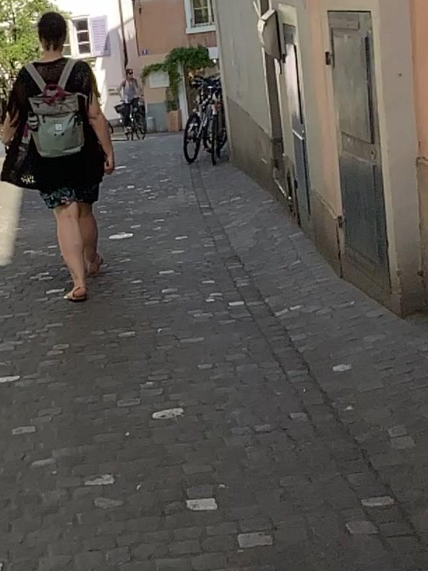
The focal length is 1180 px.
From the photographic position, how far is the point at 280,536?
10.8 ft

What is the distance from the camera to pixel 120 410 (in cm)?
452

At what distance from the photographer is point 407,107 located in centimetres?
503

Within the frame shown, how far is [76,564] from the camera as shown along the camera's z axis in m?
3.20

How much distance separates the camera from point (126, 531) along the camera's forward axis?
3.40 meters

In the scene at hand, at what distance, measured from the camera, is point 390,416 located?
4184mm

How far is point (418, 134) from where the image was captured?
4961 millimetres
